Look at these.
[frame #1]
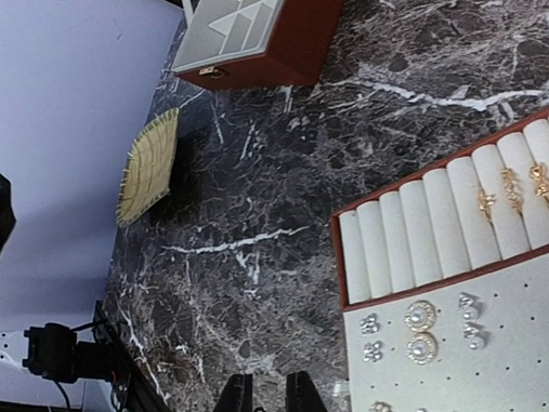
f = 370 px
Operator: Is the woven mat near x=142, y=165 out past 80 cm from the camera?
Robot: no
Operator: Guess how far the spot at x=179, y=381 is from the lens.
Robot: The distance between the camera and the spot at x=179, y=381 comes out to 37.5 cm.
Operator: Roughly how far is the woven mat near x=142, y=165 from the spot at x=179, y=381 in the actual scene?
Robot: The direct distance between the woven mat near x=142, y=165 and the spot at x=179, y=381 works out to 37.1 cm.
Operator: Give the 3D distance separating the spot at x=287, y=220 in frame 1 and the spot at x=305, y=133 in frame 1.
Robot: distance from the spot at x=287, y=220 in frame 1 to the spot at x=305, y=133 in frame 1 is roughly 7.4 cm
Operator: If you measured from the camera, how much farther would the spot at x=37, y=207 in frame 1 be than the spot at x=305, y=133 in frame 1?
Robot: The depth gap between the spot at x=305, y=133 in frame 1 and the farther spot at x=37, y=207 in frame 1 is 33.0 cm.
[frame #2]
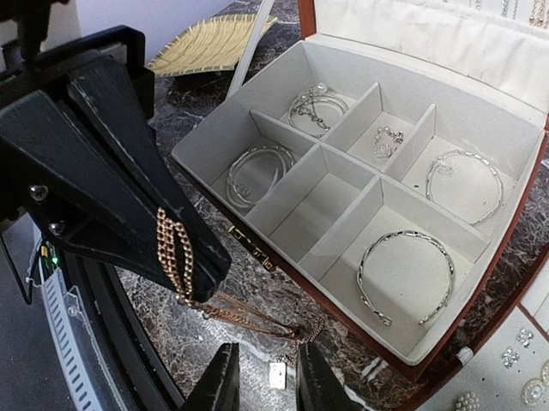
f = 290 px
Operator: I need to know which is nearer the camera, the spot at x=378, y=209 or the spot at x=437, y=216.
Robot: Between the spot at x=378, y=209 and the spot at x=437, y=216, the one that comes first in depth is the spot at x=437, y=216.
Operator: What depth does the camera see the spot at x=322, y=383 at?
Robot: From where the picture was taken, the spot at x=322, y=383 is about 6.5 cm away.
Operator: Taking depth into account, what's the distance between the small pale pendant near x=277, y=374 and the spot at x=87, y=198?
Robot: The estimated distance from the spot at x=87, y=198 to the small pale pendant near x=277, y=374 is 16.5 cm.
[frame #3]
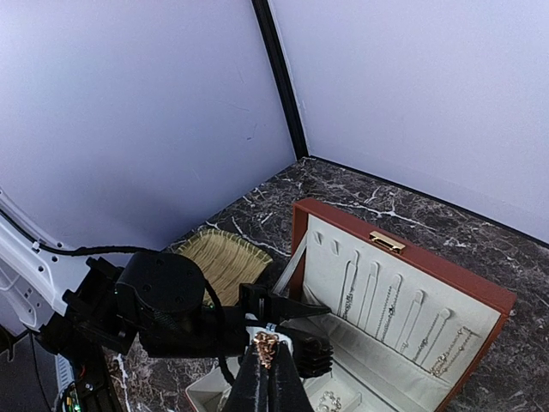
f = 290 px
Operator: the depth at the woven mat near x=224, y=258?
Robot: The camera sees the woven mat near x=224, y=258 at a depth of 57.7 cm.
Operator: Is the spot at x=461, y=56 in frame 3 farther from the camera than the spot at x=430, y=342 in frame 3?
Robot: yes
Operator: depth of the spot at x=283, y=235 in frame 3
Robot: The range from the camera to the spot at x=283, y=235 in frame 3 is 60.5 cm.
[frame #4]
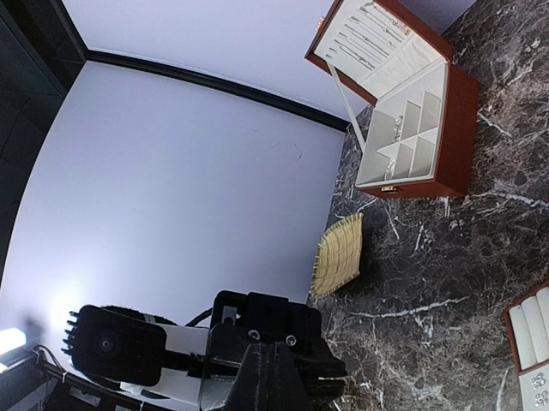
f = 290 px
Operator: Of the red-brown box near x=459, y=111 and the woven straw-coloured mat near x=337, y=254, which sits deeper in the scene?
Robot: Between the red-brown box near x=459, y=111 and the woven straw-coloured mat near x=337, y=254, the object deeper in the scene is the woven straw-coloured mat.
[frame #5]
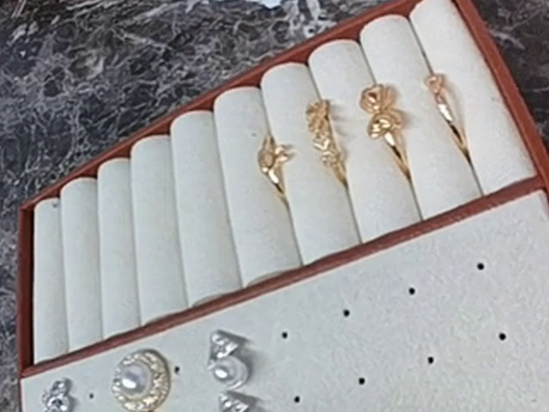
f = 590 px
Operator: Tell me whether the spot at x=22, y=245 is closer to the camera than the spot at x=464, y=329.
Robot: no
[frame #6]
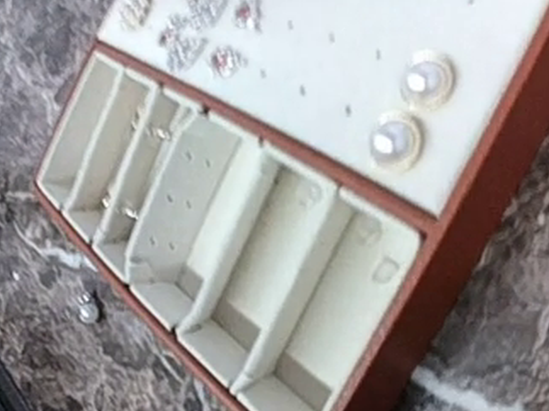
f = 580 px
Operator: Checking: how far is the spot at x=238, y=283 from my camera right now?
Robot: The distance from the camera to the spot at x=238, y=283 is 16.2 cm.
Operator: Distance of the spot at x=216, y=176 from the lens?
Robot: The distance from the camera to the spot at x=216, y=176 is 17.2 cm.
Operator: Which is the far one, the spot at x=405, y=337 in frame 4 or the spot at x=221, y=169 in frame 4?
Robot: Of the pair the spot at x=405, y=337 in frame 4 and the spot at x=221, y=169 in frame 4, the one farther out is the spot at x=221, y=169 in frame 4.
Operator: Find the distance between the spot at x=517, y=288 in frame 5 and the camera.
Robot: As far as I can tell, the spot at x=517, y=288 in frame 5 is 10.3 cm from the camera.
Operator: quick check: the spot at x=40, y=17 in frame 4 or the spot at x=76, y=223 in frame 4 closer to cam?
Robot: Between the spot at x=40, y=17 in frame 4 and the spot at x=76, y=223 in frame 4, the one closer to the camera is the spot at x=76, y=223 in frame 4.
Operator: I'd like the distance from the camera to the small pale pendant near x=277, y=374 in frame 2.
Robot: The estimated depth of the small pale pendant near x=277, y=374 in frame 2 from the camera is 17.3 cm.
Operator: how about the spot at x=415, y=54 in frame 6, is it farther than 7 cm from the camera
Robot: yes
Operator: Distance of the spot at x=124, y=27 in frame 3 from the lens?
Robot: Looking through the camera, the spot at x=124, y=27 in frame 3 is about 50.2 cm away.
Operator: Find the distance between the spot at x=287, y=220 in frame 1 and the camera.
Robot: The camera is separated from the spot at x=287, y=220 in frame 1 by 29.8 cm.
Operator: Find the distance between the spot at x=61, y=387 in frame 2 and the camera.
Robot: From where the picture was taken, the spot at x=61, y=387 in frame 2 is about 21.8 cm away.
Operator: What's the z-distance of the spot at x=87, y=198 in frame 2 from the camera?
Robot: The spot at x=87, y=198 in frame 2 appears at a camera distance of 6.5 cm.
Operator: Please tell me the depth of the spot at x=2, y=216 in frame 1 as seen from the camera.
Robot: The spot at x=2, y=216 in frame 1 appears at a camera distance of 19.2 cm.
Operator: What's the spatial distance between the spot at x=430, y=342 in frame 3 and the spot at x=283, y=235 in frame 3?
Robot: The straight-line distance between the spot at x=430, y=342 in frame 3 and the spot at x=283, y=235 in frame 3 is 41.2 cm.
